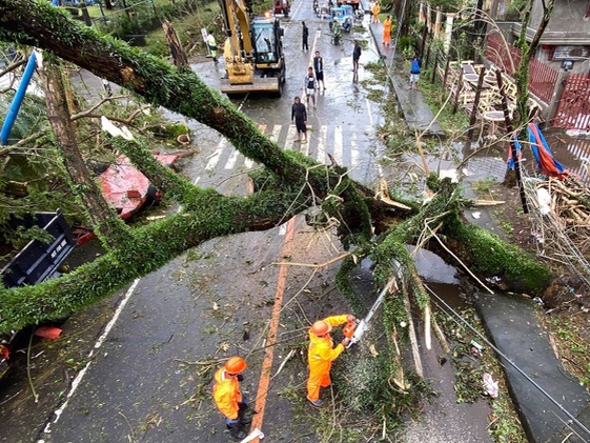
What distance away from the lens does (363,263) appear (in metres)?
7.21

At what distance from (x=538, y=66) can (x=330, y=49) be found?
1125 cm

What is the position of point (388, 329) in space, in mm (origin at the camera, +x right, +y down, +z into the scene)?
(1047, 1225, 4537)

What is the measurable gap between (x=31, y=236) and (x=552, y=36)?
18048 millimetres

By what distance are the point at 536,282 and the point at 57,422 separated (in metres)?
6.87

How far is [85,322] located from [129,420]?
82.6 inches

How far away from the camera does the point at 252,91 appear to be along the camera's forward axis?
14.0 meters

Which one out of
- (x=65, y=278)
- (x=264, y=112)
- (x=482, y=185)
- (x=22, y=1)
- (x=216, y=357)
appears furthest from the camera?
(x=264, y=112)

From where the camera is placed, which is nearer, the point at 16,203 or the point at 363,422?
the point at 363,422

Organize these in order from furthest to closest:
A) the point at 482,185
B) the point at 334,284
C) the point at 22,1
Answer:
the point at 482,185 → the point at 334,284 → the point at 22,1

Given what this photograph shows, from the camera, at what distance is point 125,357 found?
5.56m

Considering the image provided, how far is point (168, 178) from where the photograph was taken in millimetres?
4992

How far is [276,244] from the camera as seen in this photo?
770 cm

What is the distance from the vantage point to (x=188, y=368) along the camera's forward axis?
17.6 feet

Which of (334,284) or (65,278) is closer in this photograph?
(65,278)

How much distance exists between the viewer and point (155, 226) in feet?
16.0

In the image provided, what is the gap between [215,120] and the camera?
14.3 feet

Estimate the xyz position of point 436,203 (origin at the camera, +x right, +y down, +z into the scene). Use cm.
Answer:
(200, -25, 574)

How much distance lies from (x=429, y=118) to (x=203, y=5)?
22.4m

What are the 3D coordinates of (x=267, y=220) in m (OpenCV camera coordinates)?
(-0.40, -0.02, 5.63)

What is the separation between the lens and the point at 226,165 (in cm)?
1049

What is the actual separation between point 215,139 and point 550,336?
9.65 metres

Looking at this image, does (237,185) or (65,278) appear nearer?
(65,278)
